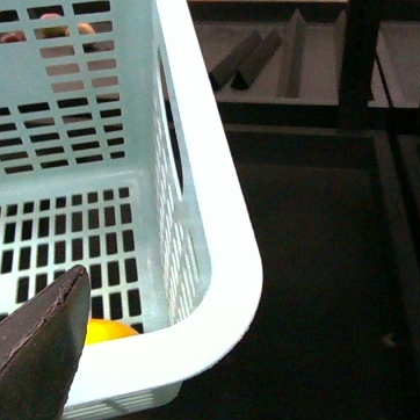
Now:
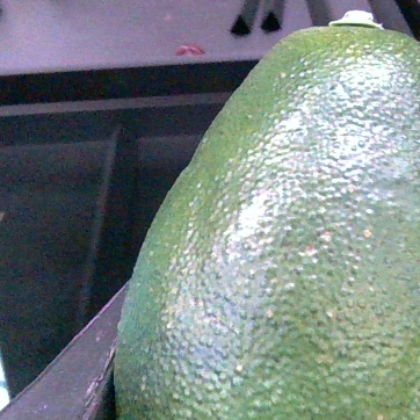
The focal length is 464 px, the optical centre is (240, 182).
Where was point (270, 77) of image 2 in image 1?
moved
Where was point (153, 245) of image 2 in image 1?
moved
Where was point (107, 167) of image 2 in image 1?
hidden
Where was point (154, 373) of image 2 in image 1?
moved
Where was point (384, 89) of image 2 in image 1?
moved
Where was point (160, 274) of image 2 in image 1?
moved
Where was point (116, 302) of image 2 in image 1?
on the gripper
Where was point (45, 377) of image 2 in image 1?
on the gripper
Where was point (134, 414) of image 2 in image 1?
on the gripper
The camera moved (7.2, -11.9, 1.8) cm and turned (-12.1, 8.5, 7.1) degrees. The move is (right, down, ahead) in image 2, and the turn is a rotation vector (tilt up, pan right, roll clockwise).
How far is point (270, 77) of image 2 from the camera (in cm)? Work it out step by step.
Match in image 1: it moved, so can't triangulate
Estimated depth ≈ 7.7 cm
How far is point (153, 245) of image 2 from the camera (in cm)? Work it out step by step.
Match in image 1: it moved, so can't triangulate
Estimated depth ≈ 6.9 cm
